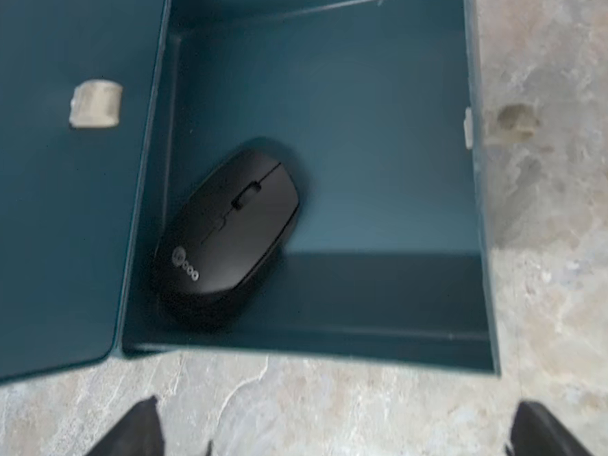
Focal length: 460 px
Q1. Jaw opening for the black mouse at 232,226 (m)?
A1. The real-world width of the black mouse at 232,226 is close to 0.06 meters.

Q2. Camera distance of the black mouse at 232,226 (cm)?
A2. The estimated depth of the black mouse at 232,226 from the camera is 24 centimeters.

